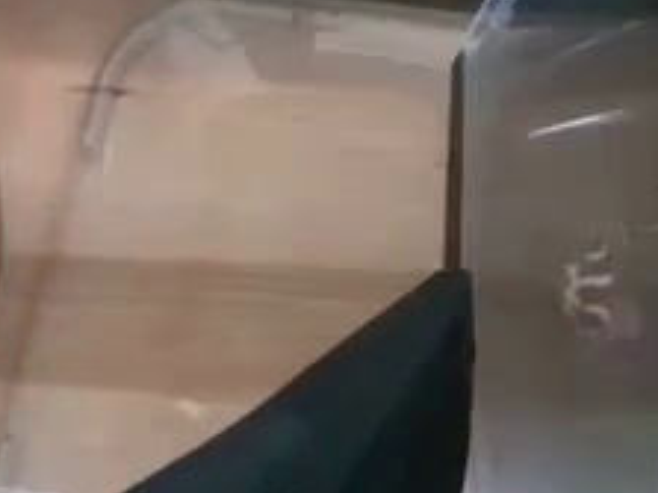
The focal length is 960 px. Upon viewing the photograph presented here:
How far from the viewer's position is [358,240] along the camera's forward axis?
0.22m

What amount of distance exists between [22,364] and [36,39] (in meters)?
0.07

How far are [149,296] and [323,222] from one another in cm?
4.1

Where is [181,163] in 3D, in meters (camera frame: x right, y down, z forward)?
(-0.032, -0.019, 0.229)

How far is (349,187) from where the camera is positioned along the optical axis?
224 mm

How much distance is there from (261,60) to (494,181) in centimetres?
6.3

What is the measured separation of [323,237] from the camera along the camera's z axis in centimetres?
22.3

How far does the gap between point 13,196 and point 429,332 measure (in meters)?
0.17

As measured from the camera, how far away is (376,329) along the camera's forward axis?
0.09 meters

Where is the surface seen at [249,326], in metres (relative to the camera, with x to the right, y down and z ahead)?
(-0.016, 0.017, 0.221)

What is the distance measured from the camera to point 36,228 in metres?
0.23

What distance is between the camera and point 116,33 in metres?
0.24

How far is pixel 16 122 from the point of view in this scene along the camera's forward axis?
235 mm

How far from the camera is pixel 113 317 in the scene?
225 mm

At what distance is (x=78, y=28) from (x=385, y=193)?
0.271 ft

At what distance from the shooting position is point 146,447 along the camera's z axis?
219 millimetres

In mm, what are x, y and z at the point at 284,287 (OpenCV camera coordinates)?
(-9, 9, 222)

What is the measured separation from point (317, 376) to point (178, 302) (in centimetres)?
14.8
